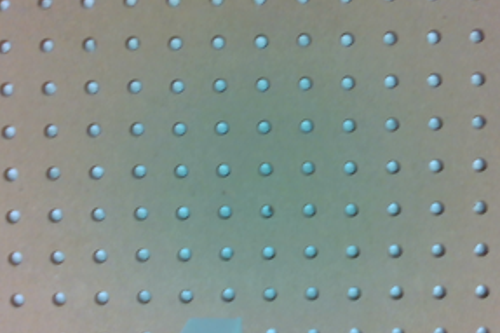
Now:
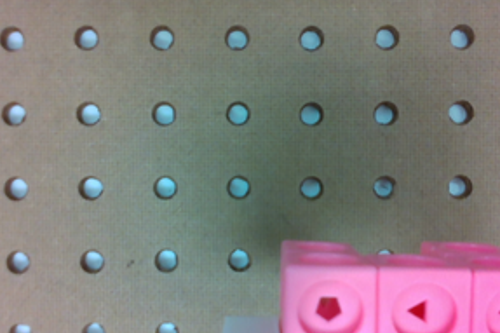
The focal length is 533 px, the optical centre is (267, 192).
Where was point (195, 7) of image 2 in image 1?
[119, 281]
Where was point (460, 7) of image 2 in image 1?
[268, 279]
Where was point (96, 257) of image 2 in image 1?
out of view
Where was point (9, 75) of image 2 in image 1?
[15, 321]
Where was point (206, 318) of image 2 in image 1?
out of view
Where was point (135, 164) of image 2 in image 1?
out of view
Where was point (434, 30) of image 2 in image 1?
[253, 291]
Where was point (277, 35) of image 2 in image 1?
[166, 295]
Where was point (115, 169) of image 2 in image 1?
out of view
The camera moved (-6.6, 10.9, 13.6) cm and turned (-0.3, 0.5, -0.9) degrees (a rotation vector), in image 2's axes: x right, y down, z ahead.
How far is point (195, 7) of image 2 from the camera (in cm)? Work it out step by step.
Same point in image 1: (119, 281)
Lens distortion: small
Without the rotation = (119, 281) rotated by (0.3, -0.5, 0.9) degrees = (113, 276)
Shift in y = 276 - 7 = 269 px
Pixels from centre = 276 - 192 = 84 px
Depth = (focal length * move down - pixels from centre * move ahead) / shift = (533 * 10.9 - 84 * 13.6) / 269 = (5809.7 - 1142.4) / 269 = 4667.3 / 269 = 17.4 cm
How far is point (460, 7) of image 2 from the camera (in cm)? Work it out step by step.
Same point in image 1: (268, 279)
Lens distortion: small
Without the rotation = (268, 279) rotated by (0.3, -0.5, 0.9) degrees = (262, 276)
Shift in y = 276 - 7 = 269 px
Pixels from centre = 276 - 192 = 84 px
Depth = (focal length * move down - pixels from centre * move ahead) / shift = (533 * 10.9 - 84 * 13.6) / 269 = (5809.7 - 1142.4) / 269 = 4667.3 / 269 = 17.4 cm
